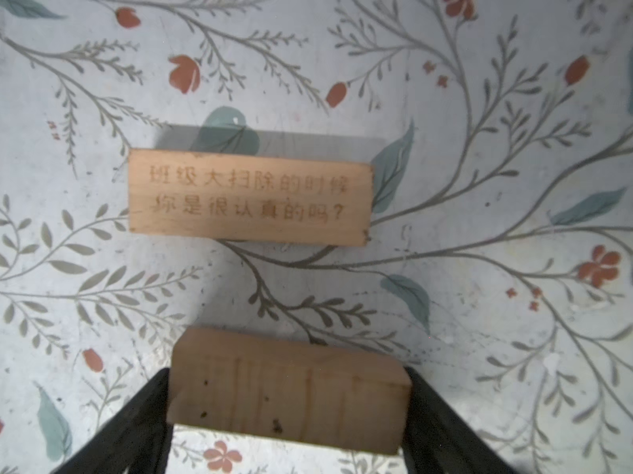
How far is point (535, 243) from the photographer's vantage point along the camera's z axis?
0.110 m

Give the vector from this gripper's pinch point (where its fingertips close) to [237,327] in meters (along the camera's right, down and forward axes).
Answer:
(-0.019, -0.016, 0.004)

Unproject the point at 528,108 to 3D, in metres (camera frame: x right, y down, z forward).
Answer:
(0.074, -0.043, 0.102)

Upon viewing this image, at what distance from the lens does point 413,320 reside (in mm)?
108

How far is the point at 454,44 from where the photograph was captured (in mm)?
96

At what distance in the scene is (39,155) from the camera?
82mm

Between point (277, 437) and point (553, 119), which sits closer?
point (277, 437)

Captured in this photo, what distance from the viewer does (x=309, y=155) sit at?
0.094m

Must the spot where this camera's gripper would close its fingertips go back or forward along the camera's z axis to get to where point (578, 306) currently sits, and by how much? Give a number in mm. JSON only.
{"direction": "forward", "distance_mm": 21}

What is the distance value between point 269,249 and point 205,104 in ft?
0.172

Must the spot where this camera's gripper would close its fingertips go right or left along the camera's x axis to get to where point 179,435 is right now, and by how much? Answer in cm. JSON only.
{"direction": "left", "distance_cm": 4.3}

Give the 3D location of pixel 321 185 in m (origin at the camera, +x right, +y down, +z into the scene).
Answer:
(0.001, -0.015, 0.082)

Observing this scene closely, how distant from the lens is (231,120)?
0.293ft

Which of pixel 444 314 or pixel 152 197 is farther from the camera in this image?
pixel 444 314

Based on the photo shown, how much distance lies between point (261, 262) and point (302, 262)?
0.049ft

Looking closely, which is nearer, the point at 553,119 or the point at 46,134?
the point at 46,134

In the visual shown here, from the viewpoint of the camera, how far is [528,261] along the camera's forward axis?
11.1 cm

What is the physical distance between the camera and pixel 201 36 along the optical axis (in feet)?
0.277

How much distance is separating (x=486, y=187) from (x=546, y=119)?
0.030 metres

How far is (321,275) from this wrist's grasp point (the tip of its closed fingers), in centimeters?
3.8

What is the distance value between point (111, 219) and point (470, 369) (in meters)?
0.148

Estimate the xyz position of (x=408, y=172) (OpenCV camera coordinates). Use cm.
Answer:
(3.2, -2.2, 10.0)

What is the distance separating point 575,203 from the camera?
0.360 ft

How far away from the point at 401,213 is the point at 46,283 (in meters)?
0.133
